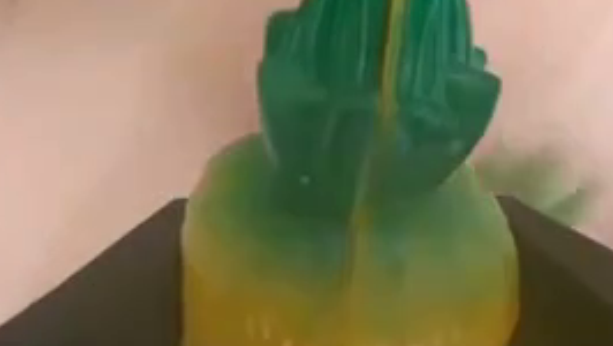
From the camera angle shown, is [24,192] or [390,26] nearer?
[390,26]

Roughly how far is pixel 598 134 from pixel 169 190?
0.365 ft

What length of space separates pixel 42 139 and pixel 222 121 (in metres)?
0.042

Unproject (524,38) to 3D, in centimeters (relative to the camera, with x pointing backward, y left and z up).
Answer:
(-17.8, -5.2, 3.2)

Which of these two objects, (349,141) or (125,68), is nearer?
(349,141)

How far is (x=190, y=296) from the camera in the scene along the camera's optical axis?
8.4 cm

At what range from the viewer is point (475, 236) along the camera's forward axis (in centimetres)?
8.4

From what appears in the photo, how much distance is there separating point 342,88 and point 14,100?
0.376ft

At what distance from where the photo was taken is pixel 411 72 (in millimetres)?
72

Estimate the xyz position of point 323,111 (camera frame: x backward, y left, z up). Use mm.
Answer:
(-75, -2, 6)

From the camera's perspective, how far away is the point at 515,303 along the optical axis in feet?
0.302

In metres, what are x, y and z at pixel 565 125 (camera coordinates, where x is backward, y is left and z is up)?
(-0.194, -0.066, 0.012)

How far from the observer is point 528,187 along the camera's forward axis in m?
0.201

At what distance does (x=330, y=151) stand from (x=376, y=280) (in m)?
0.014

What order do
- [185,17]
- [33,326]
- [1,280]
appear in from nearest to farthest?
1. [33,326]
2. [185,17]
3. [1,280]

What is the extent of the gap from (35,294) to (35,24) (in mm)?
70

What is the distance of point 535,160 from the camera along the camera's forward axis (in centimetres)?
19.7

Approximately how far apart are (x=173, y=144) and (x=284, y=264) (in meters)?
0.098

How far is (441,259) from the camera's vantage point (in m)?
0.081

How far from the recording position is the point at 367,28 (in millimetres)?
71

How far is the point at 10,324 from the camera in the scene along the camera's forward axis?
0.224 feet

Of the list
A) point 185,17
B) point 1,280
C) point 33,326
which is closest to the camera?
point 33,326

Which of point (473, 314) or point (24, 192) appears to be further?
point (24, 192)
